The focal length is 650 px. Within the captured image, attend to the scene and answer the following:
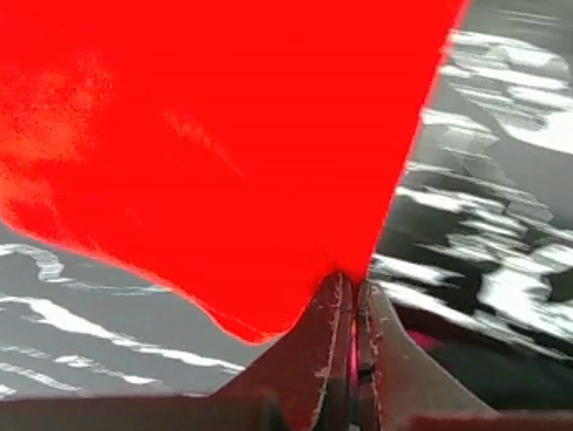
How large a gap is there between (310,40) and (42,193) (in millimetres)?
110

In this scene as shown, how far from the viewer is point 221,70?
177mm

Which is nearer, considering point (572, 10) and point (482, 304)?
point (572, 10)

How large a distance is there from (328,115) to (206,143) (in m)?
0.04

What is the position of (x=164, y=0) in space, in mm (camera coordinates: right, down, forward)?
(-30, -54, 167)

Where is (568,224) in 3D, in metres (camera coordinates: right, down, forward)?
(0.092, 0.003, 0.200)

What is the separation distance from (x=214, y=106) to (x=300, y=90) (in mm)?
26

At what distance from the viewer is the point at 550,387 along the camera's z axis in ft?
0.86

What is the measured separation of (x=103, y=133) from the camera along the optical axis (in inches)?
7.92

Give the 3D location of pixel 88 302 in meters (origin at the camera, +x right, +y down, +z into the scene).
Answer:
(-0.084, 0.037, 0.290)

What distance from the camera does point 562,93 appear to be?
0.546ft

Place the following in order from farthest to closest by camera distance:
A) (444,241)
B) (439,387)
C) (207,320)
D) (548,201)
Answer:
1. (207,320)
2. (444,241)
3. (548,201)
4. (439,387)

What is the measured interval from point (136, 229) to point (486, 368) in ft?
0.50

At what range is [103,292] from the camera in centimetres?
28.2

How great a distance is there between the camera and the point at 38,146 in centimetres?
20.9

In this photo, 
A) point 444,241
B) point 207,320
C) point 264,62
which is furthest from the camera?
point 207,320

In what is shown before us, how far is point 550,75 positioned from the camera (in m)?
0.16

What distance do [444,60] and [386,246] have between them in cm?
7.8

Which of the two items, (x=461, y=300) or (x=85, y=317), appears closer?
(x=461, y=300)

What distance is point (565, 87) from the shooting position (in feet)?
0.54

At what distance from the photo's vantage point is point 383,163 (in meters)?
0.19

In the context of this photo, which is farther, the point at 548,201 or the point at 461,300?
the point at 461,300

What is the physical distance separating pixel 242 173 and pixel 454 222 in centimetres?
7.2
